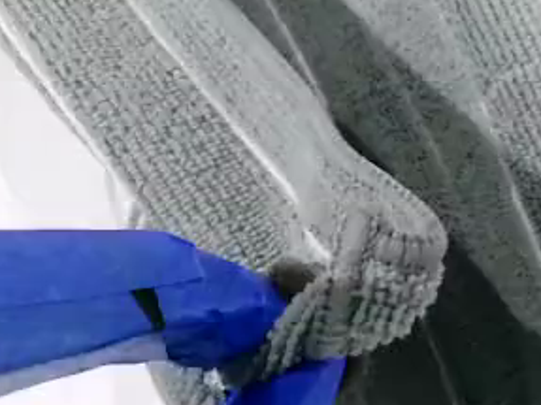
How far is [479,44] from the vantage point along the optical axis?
18.8 cm

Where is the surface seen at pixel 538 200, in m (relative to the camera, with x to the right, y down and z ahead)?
(0.058, -0.001, 0.179)

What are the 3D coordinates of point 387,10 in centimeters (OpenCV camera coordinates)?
(2.7, -4.4, 19.7)

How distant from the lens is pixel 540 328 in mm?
177

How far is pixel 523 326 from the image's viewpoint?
17.9 cm

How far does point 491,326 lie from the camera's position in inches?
7.20

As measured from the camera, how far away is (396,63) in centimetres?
19.6

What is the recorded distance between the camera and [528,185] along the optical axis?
0.592 feet

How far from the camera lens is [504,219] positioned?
7.18 inches

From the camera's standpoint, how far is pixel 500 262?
0.18 m

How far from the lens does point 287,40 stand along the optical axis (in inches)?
8.36
